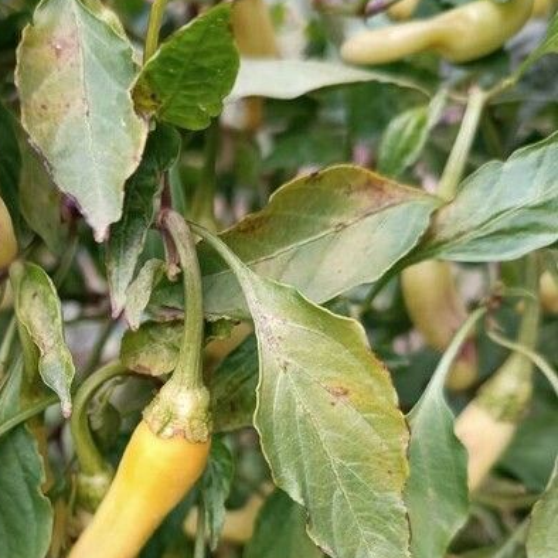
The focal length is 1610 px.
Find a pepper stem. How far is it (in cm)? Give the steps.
Position in the image: (189, 367)
Edges: (183, 220), (186, 435)
Span in the image = sqrt((186 - 183)^2 + (435 - 220)^2) = 215 px
Physical span ≈ 4.3 cm
Distance from the camera = focal length * physical span / span in the image = 1610 * 4.3 / 215 = 32.2 cm
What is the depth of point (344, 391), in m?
0.314
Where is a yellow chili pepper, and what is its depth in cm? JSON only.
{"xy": [143, 462], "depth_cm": 33.2}
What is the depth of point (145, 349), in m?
0.336
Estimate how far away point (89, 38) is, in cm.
31.1
